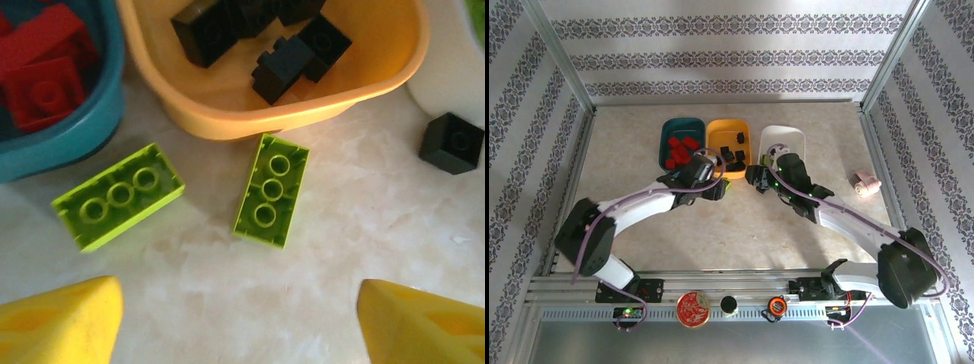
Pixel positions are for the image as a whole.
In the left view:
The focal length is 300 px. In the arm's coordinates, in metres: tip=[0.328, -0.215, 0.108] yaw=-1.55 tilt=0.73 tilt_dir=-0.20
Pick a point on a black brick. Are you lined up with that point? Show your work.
Black brick: pixel (453, 143)
Where the gripper would land if lowered vertically: (210, 278)
Gap right in the picture ≈ 0.161 m
Gap up in the picture ≈ 0.089 m
Picture right, in the arm's axes = (cos(yaw), sin(yaw)) = (cos(-1.55), sin(-1.55)) = (0.021, -1.000)
Picture up, in the arm's axes = (-sin(yaw), cos(yaw)) = (1.000, 0.021)
Move = gap right · picture right + gap up · picture up = 0.161 · (0.021, -1.000) + 0.089 · (1.000, 0.021) = (0.092, -0.159) m
Target = tip + move = (0.328, -0.215) + (0.092, -0.159) = (0.420, -0.374) m
Distance to move = √(0.092² + (-0.159)²) = 0.184 m
Lined up (within 0.02 m)? 0.184 ≥ 0.02, so no
